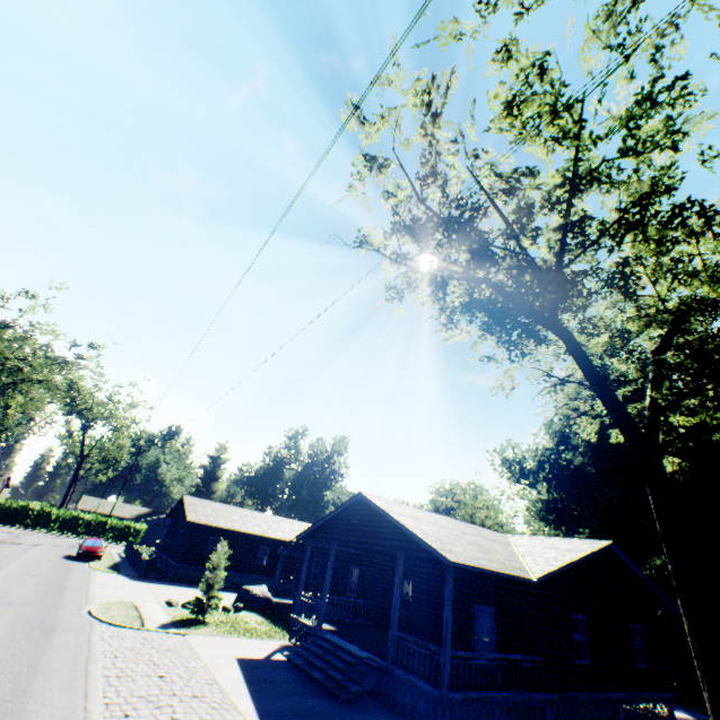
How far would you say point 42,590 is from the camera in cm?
1799

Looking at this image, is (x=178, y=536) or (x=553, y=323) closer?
(x=553, y=323)

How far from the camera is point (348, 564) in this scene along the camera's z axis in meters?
24.0

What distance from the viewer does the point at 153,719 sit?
831cm

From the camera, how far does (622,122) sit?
21.3 ft

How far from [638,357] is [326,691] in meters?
16.4

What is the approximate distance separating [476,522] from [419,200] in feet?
247

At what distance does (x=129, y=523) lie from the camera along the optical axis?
5604 centimetres

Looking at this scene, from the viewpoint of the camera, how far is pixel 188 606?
20338mm

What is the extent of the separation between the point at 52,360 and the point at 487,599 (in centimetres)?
4501

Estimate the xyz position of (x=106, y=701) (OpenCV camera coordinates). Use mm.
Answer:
(-6123, 8261, 8745)

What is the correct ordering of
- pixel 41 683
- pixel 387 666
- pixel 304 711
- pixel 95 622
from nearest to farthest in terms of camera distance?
pixel 41 683
pixel 304 711
pixel 387 666
pixel 95 622

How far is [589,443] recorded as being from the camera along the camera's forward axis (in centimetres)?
2919

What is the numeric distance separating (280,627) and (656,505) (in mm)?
19819

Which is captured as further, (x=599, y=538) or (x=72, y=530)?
(x=72, y=530)

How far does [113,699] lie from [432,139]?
693 inches

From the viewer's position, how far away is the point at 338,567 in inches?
972

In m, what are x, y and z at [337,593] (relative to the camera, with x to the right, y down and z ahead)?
(-1.46, 15.33, 23.70)

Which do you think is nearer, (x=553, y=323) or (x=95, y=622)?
(x=553, y=323)

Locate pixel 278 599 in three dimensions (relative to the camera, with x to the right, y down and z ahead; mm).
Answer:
(-6714, 19828, 29928)

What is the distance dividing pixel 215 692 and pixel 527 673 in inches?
404

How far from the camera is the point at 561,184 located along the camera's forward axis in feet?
25.0

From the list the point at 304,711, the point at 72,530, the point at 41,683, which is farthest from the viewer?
the point at 72,530
